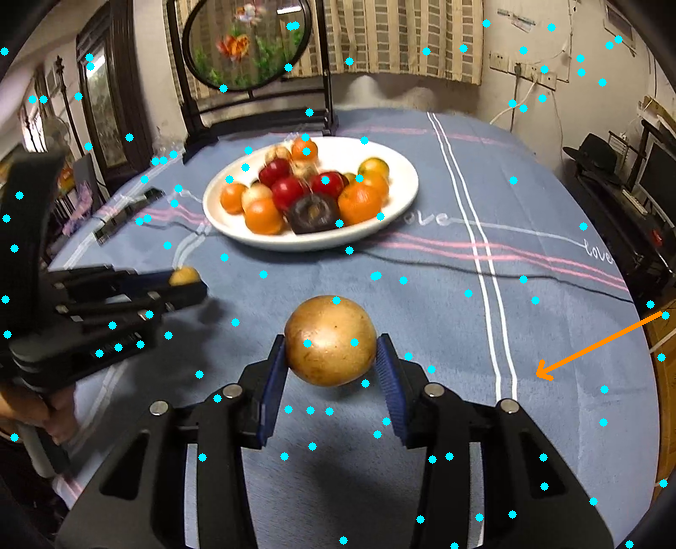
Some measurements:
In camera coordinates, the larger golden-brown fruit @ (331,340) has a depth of 0.110 meters.
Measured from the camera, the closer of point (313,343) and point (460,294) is point (313,343).
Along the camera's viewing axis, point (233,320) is 0.198 meters out.
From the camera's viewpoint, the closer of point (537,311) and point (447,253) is point (537,311).
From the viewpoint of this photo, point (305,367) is 0.110 meters away.
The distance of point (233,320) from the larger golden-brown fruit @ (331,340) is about 0.119 meters.
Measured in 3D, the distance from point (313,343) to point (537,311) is 0.186 meters.
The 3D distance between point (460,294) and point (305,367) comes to 0.141 meters.
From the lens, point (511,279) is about 0.190 meters away.
